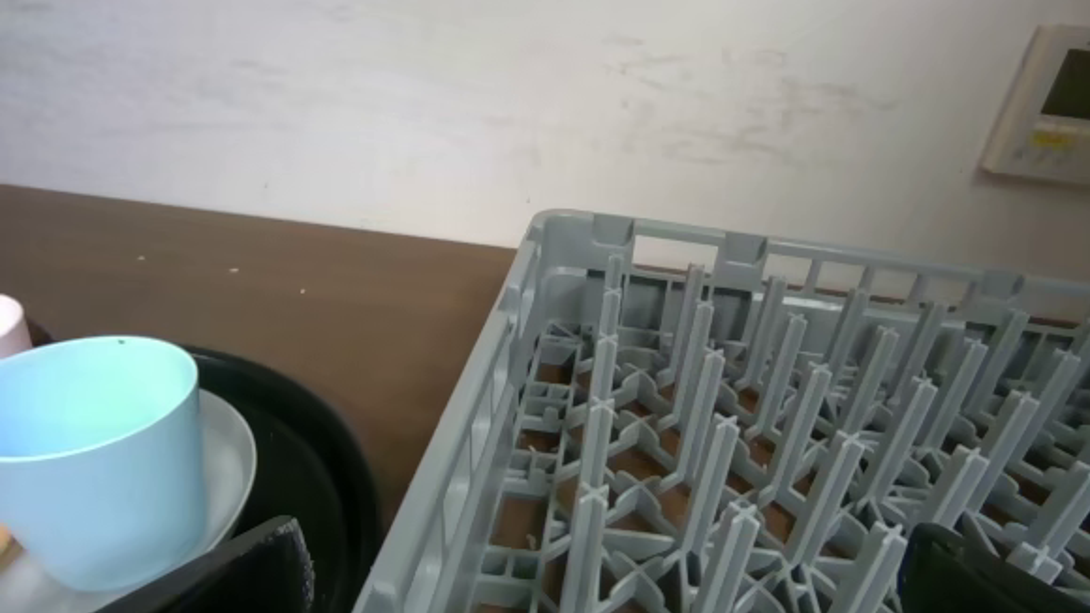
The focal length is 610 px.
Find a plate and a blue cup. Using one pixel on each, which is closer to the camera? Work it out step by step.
Plate: pixel (44, 606), depth ≈ 24.2 cm
Blue cup: pixel (102, 459), depth ≈ 20.6 cm
Comparison: 20.6 < 24.2
Answer: blue cup
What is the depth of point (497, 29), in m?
0.526
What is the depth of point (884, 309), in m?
0.448
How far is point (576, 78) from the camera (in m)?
0.543
